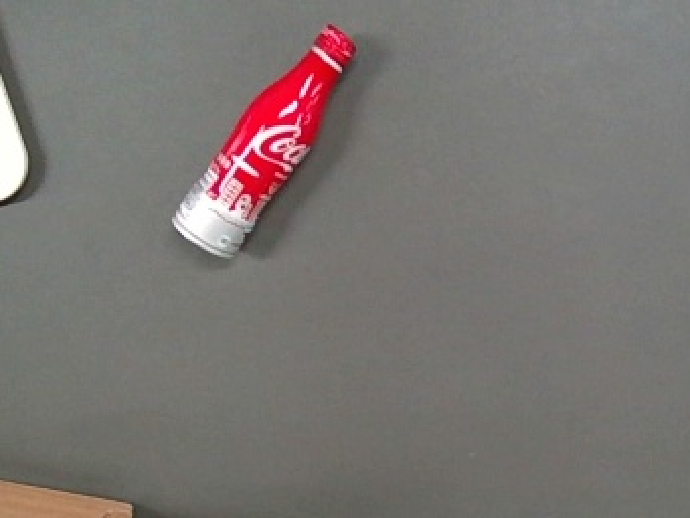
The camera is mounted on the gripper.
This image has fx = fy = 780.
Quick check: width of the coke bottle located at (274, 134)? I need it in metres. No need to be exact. 0.05 m
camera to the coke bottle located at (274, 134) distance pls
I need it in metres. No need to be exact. 0.56 m
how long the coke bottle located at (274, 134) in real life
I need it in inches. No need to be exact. 7 in
